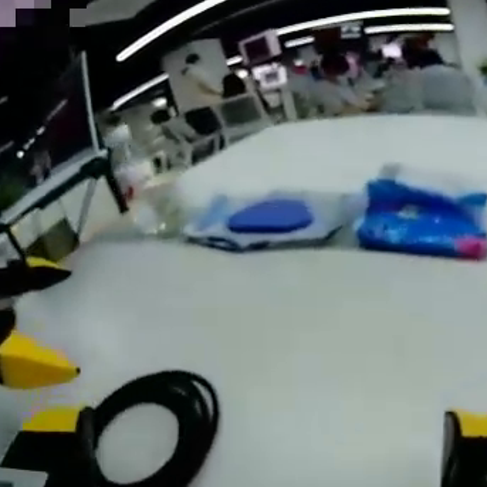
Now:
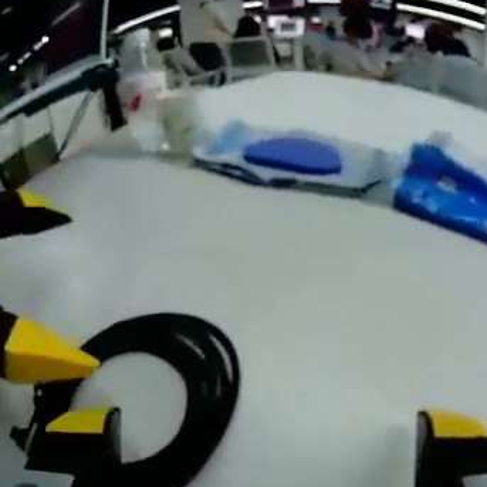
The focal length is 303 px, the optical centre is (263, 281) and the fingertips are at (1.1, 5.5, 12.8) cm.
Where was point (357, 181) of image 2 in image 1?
[322, 230]
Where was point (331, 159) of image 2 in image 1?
[300, 215]
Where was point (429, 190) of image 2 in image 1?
[390, 223]
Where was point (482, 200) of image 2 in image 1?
[447, 217]
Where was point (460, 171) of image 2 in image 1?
[418, 195]
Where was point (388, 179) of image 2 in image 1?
[349, 222]
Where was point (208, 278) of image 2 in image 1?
[198, 340]
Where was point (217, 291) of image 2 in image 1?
[205, 349]
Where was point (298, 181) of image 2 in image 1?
[271, 242]
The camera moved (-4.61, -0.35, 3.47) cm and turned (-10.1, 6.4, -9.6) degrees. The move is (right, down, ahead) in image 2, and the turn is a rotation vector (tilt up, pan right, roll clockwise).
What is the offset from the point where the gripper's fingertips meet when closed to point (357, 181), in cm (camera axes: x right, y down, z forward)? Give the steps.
In image 1: (322, 230)
Lens distortion: too large to triangulate
Estimated depth ~ 25.4 cm
Right of the camera ~ 8.4 cm
Down from the camera ~ -9.1 cm
Offset = (right, down, depth) - fingertips = (8.4, -9.1, 25.4) - (1.1, 5.5, 12.8) = (7.3, -14.6, 12.6) cm
Is that point where the fingertips would close? no
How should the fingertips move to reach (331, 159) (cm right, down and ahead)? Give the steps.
In image 1: (300, 215)
Lens distortion: too large to triangulate
Estimated depth ~ 28.7 cm
Right of the camera ~ 6.9 cm
Down from the camera ~ -12.5 cm
Offset = (right, down, depth) - fingertips = (6.9, -12.5, 28.7) - (1.1, 5.5, 12.8) = (5.8, -18.0, 15.9) cm
Is that point where the fingertips would close? no
